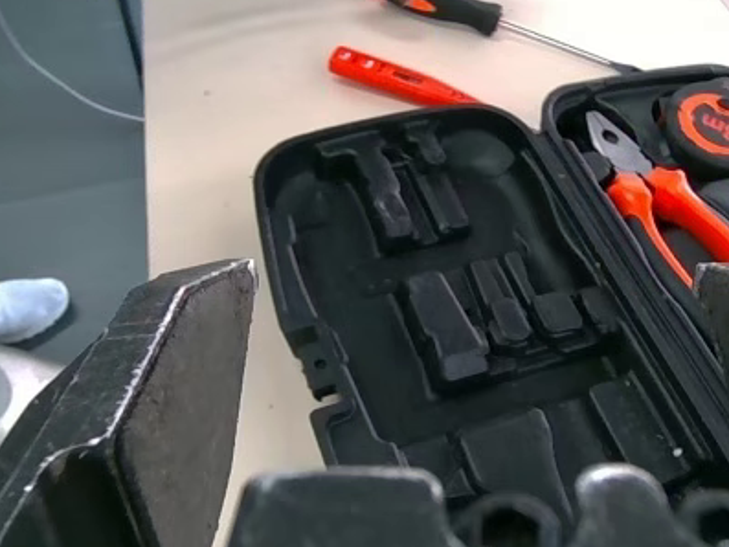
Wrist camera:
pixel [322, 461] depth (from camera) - 10.5 in
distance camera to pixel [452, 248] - 12.9 in
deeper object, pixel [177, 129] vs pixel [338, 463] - pixel [177, 129]
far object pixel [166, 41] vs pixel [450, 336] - pixel [166, 41]
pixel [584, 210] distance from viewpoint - 12.7 in
